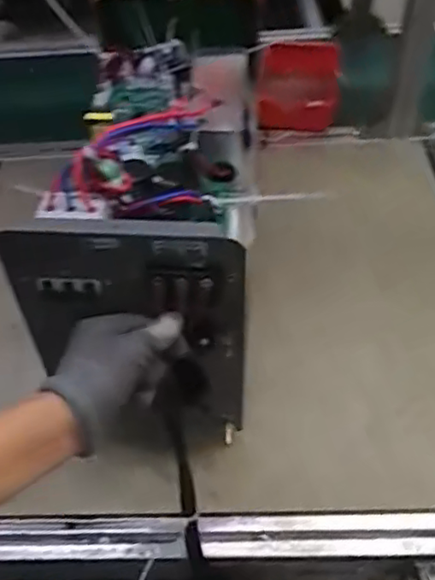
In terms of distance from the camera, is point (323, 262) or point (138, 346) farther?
point (323, 262)

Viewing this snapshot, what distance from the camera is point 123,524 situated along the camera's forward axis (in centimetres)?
65.6

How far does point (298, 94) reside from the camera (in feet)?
3.539

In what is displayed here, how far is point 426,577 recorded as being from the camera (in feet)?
1.965

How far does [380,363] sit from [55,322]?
45.5 cm

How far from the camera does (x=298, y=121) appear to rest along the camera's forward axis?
1030 millimetres

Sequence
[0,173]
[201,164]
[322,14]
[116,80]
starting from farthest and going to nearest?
1. [322,14]
2. [0,173]
3. [116,80]
4. [201,164]

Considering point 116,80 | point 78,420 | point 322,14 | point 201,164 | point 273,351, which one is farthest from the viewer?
point 322,14

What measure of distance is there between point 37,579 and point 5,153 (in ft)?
2.163

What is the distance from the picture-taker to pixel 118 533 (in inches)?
25.64

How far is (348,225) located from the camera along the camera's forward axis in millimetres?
784

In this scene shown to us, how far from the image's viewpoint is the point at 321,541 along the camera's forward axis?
2.116 ft

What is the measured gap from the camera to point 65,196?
19.90 inches

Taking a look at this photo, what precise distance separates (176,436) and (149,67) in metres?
0.443

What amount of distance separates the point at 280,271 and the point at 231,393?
231 mm

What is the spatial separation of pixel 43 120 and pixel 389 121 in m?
0.574

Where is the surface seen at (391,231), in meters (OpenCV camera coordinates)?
(0.216, -0.073, 0.786)

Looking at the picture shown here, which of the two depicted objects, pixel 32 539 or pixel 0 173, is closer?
pixel 32 539

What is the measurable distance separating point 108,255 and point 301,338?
43.2 cm

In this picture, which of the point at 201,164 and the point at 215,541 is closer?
the point at 201,164

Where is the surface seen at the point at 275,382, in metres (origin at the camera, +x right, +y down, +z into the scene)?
(0.078, 0.125, 0.861)

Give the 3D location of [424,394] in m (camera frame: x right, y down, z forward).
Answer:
(0.269, 0.135, 0.837)

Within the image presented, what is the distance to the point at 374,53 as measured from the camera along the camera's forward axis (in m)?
1.104
